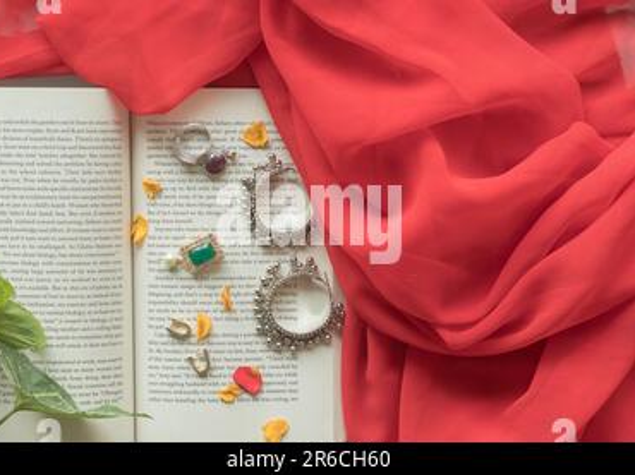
what length is the book page at (201, 292)
Answer in a sentence.

Taking its longest dimension, the book page at (201, 292) measures about 21.5 cm.

Please work out how wide the book page at (201, 292) is. Answer in a sentence.

Edge to edge, the book page at (201, 292) spans 12.3 cm.

Could you tell me the width of the green stone ring at (199, 254)? Answer in a sentence.

The width across the green stone ring at (199, 254) works out to 1.9 cm.

